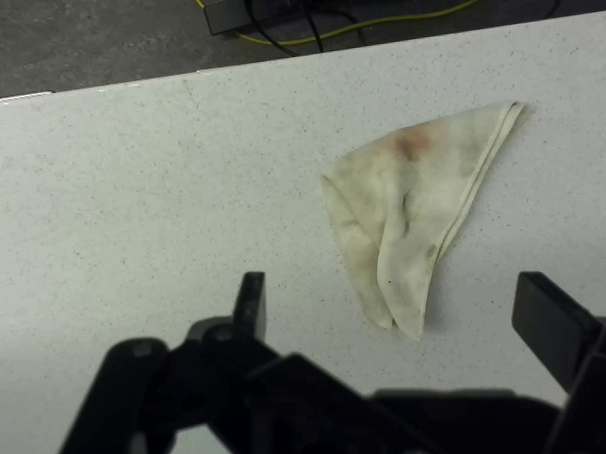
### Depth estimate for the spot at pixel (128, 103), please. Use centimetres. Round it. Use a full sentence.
The spot at pixel (128, 103) appears at a camera distance of 46 centimetres.

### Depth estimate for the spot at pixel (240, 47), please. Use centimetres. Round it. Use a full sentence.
The spot at pixel (240, 47) appears at a camera distance of 127 centimetres.

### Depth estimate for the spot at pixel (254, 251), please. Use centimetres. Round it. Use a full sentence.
The spot at pixel (254, 251) appears at a camera distance of 50 centimetres.

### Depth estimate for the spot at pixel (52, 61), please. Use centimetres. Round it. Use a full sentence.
The spot at pixel (52, 61) appears at a camera distance of 129 centimetres.

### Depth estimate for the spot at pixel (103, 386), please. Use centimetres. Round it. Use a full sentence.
The spot at pixel (103, 386) appears at a camera distance of 10 centimetres.

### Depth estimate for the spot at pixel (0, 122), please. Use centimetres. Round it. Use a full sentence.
The spot at pixel (0, 122) appears at a camera distance of 47 centimetres.

